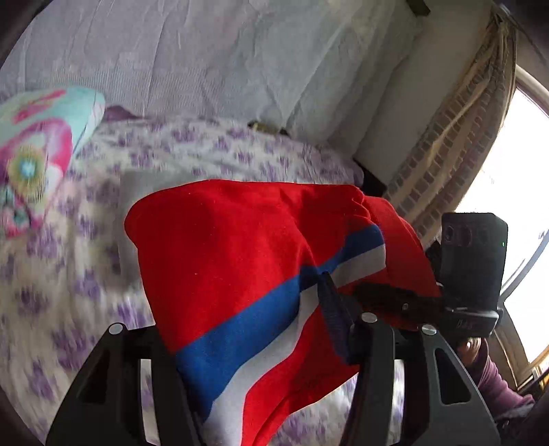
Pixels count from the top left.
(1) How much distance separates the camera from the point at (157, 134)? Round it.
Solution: 0.47 metres
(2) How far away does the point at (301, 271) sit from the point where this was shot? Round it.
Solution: 0.12 metres
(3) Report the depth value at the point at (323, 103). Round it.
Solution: 0.67 metres
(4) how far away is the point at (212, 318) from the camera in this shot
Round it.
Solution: 0.08 metres
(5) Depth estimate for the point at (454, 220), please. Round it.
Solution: 0.16 metres
